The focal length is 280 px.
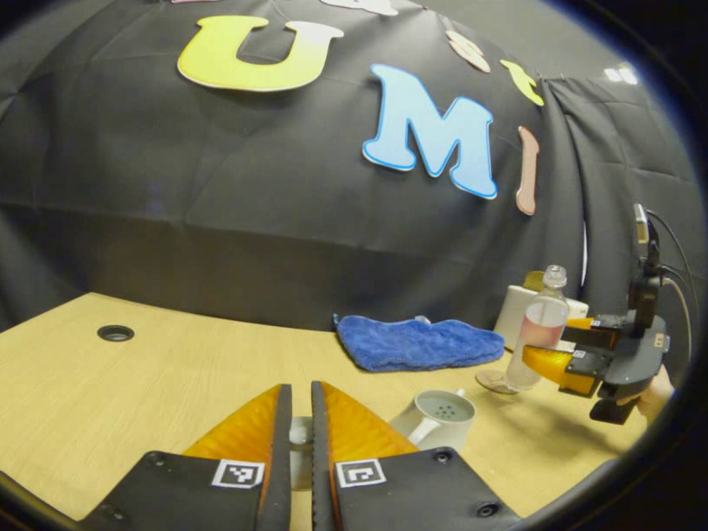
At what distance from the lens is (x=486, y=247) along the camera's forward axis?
676 millimetres

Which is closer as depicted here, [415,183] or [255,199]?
[255,199]

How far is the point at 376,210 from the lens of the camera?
54.7cm

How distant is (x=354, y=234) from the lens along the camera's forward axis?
0.54 metres

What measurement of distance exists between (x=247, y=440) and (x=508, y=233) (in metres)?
0.81

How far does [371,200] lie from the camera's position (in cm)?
54.0

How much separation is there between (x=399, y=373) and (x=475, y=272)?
0.39 metres

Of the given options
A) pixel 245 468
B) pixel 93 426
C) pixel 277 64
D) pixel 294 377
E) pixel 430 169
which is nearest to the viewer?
pixel 245 468

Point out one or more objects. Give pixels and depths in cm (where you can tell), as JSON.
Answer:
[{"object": "teapot lid", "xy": [302, 433]}, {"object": "blue cloth", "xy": [419, 343], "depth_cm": 50.5}]

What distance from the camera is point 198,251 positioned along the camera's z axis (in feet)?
1.44

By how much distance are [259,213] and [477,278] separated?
22.05 inches

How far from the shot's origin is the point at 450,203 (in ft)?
2.00

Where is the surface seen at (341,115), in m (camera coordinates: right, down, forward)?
(-0.011, -0.350, 0.495)

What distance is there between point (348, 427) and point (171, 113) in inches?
22.86

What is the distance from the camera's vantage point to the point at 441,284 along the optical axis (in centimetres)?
64.1

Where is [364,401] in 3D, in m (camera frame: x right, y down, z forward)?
(0.021, 0.195, 0.314)

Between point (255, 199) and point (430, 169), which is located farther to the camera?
point (430, 169)

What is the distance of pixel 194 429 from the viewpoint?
0.18 meters
